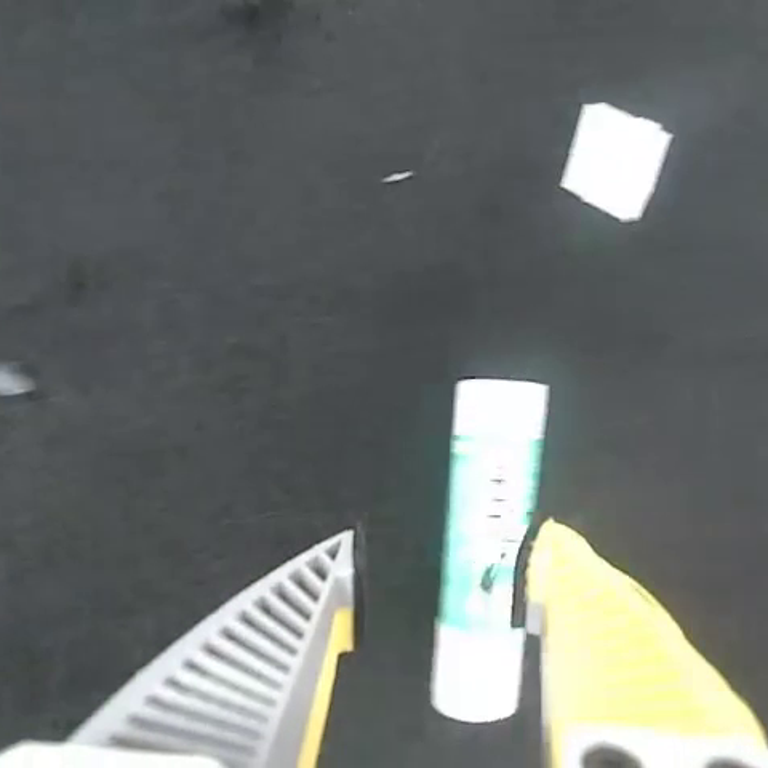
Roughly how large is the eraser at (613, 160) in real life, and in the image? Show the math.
Real size ≈ 2.6 cm
Endpoints: (598, 208), (629, 114)
Size in the image = sqrt((629 - 598)^2 + (208 - 114)^2) = 99 px
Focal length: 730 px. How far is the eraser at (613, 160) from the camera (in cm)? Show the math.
Depth = focal length * real size / size in the image = 730 * 2.6 / 99 = 19.2 cm
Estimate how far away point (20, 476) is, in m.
0.171
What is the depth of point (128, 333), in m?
0.169
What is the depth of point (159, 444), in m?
0.177
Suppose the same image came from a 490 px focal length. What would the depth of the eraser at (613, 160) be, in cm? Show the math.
Depth = focal length * real size / size in the image = 490 * 2.6 / 99 = 12.9 cm
